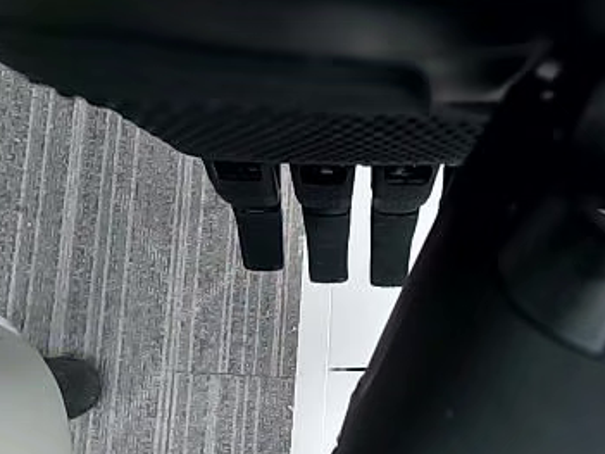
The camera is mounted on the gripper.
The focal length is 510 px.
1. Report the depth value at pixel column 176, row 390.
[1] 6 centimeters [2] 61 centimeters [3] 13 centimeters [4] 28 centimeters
2
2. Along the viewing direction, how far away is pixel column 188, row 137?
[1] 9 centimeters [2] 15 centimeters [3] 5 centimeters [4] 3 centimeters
1
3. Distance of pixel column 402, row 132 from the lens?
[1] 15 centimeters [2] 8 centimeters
2
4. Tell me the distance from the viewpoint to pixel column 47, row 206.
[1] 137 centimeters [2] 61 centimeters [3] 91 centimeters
2
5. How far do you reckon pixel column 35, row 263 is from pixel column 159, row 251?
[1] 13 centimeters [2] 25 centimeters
1
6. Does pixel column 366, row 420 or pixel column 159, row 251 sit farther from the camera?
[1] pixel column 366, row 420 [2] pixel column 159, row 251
2
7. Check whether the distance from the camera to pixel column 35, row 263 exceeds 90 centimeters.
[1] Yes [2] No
2
